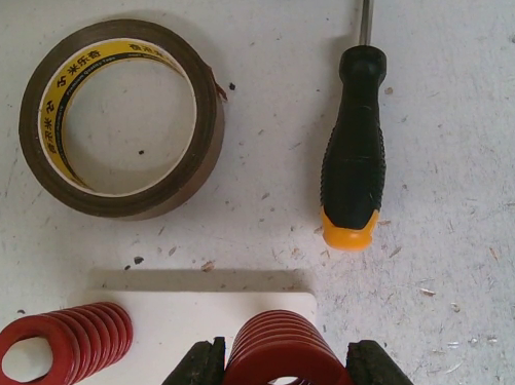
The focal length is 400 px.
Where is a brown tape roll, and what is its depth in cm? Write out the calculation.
Pixel: (104, 44)
Edge pixels: (121, 20), (121, 218)
Size in the image = 218 - 20 = 198 px
True size ≈ 9.9 cm
Distance = focal length · true size / size in the image = 400 · 9.9 / 198 = 20.0 cm
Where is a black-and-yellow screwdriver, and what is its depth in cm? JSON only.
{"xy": [354, 162], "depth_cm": 17.6}
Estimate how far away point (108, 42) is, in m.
0.198
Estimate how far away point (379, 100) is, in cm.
20.7
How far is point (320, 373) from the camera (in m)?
0.081
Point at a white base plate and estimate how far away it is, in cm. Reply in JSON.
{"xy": [171, 321], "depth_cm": 18.8}
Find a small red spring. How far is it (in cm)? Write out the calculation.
Pixel: (88, 337)
Edge pixels: (44, 314), (78, 381)
Size in the image = √((78 - 44)² + (381 - 314)²) = 75 px
True size ≈ 2.7 cm
Distance = focal length · true size / size in the image = 400 · 2.7 / 75 = 14.4 cm
